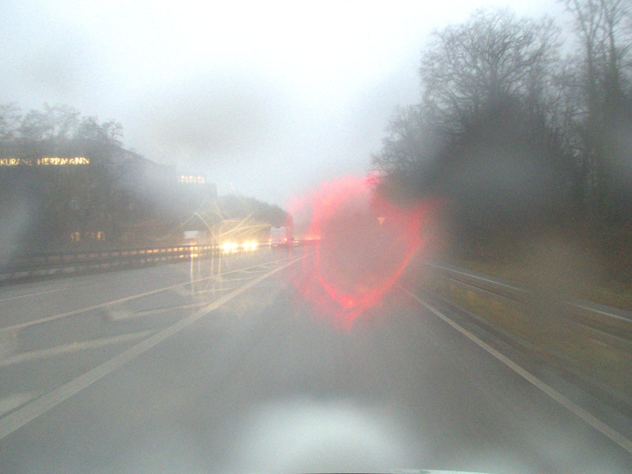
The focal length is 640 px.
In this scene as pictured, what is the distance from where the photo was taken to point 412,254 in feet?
157

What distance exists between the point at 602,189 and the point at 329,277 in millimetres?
25807

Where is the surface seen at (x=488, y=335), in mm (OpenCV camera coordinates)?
(2869, 1554, 10466)

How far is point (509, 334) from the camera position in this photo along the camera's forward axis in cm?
988

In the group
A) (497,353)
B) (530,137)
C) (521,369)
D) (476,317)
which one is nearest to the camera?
(521,369)

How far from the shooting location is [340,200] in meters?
48.3

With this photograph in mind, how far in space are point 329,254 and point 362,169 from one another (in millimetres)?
21726

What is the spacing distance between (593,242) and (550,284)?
343 centimetres

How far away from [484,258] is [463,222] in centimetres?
1268

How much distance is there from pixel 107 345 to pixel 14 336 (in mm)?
2442

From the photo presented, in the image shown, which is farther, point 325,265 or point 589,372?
point 325,265

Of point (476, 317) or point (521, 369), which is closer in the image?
point (521, 369)

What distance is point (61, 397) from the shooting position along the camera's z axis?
638 centimetres

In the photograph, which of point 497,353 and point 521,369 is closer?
point 521,369

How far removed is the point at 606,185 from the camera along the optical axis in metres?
43.4

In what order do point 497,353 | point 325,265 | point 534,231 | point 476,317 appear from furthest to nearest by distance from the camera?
point 534,231 > point 325,265 > point 476,317 > point 497,353

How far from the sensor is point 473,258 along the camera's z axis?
109ft

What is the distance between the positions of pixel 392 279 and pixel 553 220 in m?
20.0

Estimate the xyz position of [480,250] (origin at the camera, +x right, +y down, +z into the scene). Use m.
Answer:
(10.23, 0.78, 39.20)

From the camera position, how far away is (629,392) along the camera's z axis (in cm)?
617

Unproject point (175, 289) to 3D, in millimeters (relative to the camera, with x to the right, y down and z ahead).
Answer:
(-4243, 1503, 19468)

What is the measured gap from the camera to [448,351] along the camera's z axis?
854cm

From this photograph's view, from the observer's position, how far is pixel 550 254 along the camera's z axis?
25.8 m
